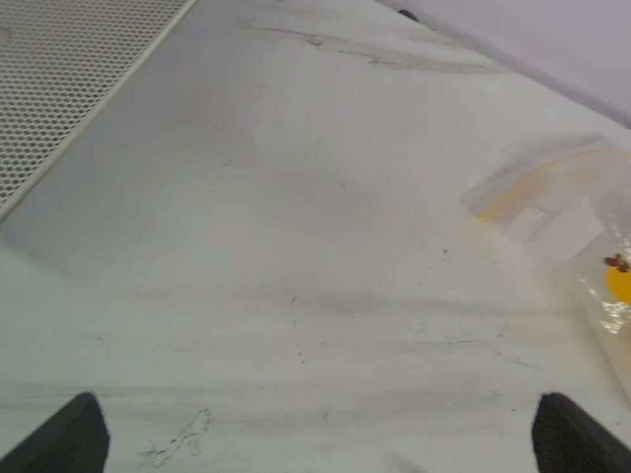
**Question:** If the hand keeps moving straight where it points, how far until the fingertips are level with the ziploc bag at 564,202? Report lengths in millimetres.
**Answer:** 224

**Question:** Side of the ziploc bag at 564,202 with respect to the end effector: left or right?
**Answer:** right

